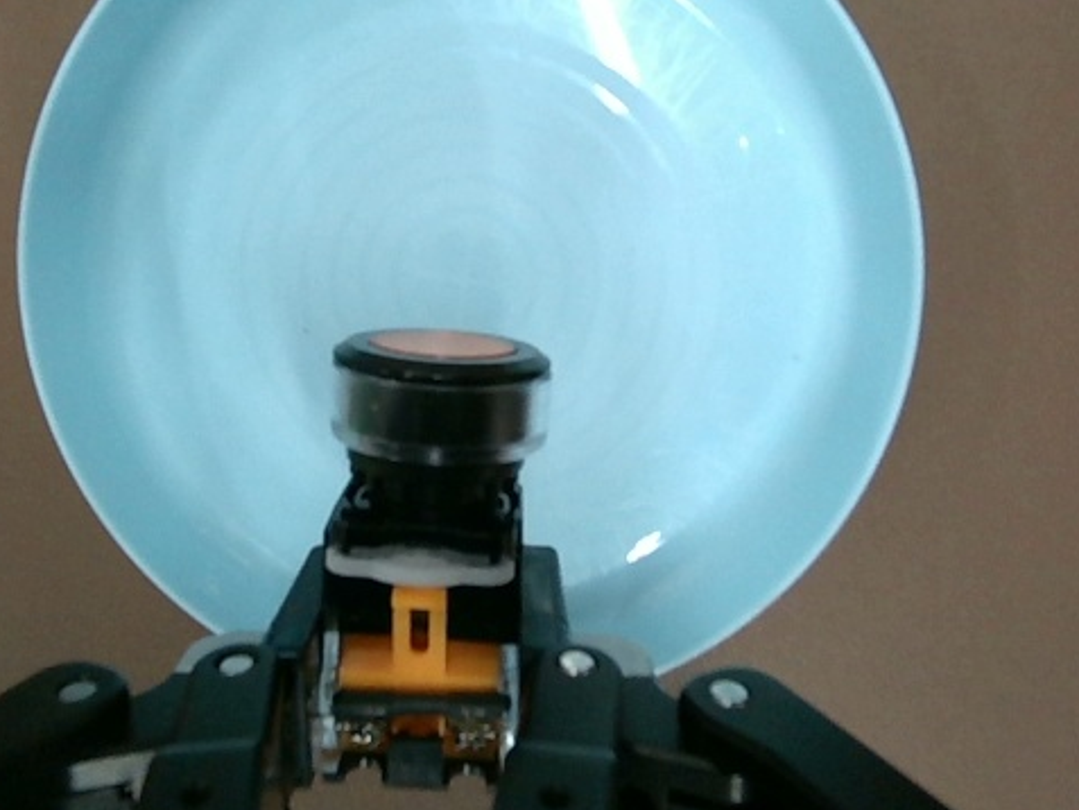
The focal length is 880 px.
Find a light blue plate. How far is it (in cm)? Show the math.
Location: (469, 71)
Opposite edges: (25, 192), (922, 269)
Apparent span = sqrt((922 - 25)^2 + (269 - 192)^2) = 900 px
Actual span ≈ 18.4 cm
Distance = focal length * actual span / apparent span = 880 * 18.4 / 900 = 18.0 cm
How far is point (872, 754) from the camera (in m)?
0.099
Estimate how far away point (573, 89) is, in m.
0.189
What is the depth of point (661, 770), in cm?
10.6
